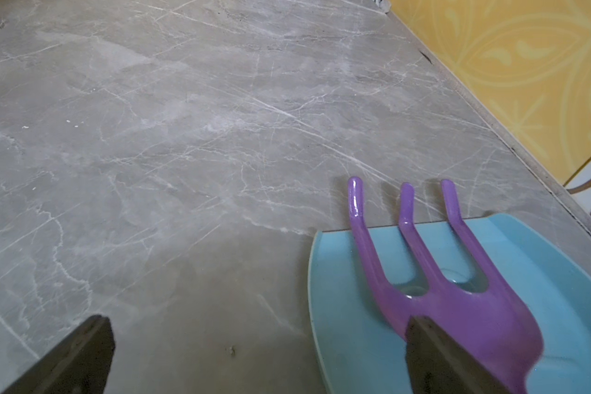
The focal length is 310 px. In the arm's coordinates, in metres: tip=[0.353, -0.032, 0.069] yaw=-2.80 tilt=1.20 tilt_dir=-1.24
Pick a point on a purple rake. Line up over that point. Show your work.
Purple rake: at (450, 298)
Spot straight below the gripper: (249, 375)
Offset right in the picture ~ 0.095 m
Offset up in the picture ~ 0.028 m
Picture right, in the arm's axes = (cos(yaw), sin(yaw)) = (cos(-2.80), sin(-2.80)) = (-0.942, -0.335)
Picture up, in the arm's axes = (-sin(yaw), cos(yaw)) = (0.335, -0.942)
Move = offset right * picture right + offset up * picture up = 0.095 * (-0.942, -0.335) + 0.028 * (0.335, -0.942) = (-0.080, -0.058) m
Target = tip + move = (0.353, -0.032) + (-0.080, -0.058) = (0.273, -0.090) m
Length of the move = sqrt((-0.080)**2 + (-0.058)**2) = 0.099 m
Lined up before moving (within 0.02 m)? 0.099 >= 0.02, so no
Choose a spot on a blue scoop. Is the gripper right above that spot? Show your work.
Blue scoop: at (570, 308)
Spot straight below the gripper: (249, 375)
Offset right in the picture ~ 0.160 m
Offset up in the picture ~ 0.027 m
Picture right, in the arm's axes = (cos(yaw), sin(yaw)) = (cos(-2.80), sin(-2.80)) = (-0.942, -0.335)
Picture up, in the arm's axes = (-sin(yaw), cos(yaw)) = (0.335, -0.942)
Move = offset right * picture right + offset up * picture up = 0.160 * (-0.942, -0.335) + 0.027 * (0.335, -0.942) = (-0.142, -0.079) m
Target = tip + move = (0.353, -0.032) + (-0.142, -0.079) = (0.211, -0.111) m
Length of the move = sqrt((-0.142)**2 + (-0.079)**2) = 0.162 m
Lined up (within 0.02 m)? 0.162 >= 0.02, so no
